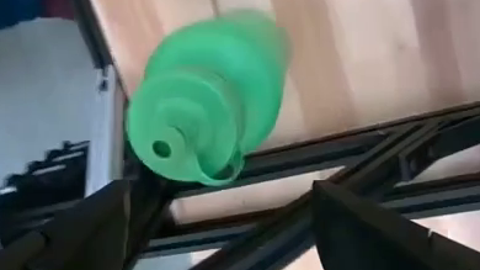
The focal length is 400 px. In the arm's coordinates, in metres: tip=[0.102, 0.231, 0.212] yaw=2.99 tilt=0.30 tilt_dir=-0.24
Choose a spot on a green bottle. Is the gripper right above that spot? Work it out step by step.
Green bottle: pixel (207, 95)
Where the gripper would land: (264, 105)
Error right in the image: about -0.017 m
Error up in the image: about 0.015 m
Image right, in the arm's axes = (cos(yaw), sin(yaw)) = (cos(2.99), sin(2.99)) = (-0.989, 0.151)
Image up, in the arm's axes = (-sin(yaw), cos(yaw)) = (-0.151, -0.989)
Move = error right * image right + error up * image up = -0.017 * (-0.989, 0.151) + 0.015 * (-0.151, -0.989) = (0.015, -0.017) m
New position = tip + move = (0.102, 0.231) + (0.015, -0.017) = (0.117, 0.214) m
Length of the move = sqrt(0.015^2 + (-0.017)^2) = 0.023 m
Lined up (within 0.02 m)? 0.023 >= 0.02, so no
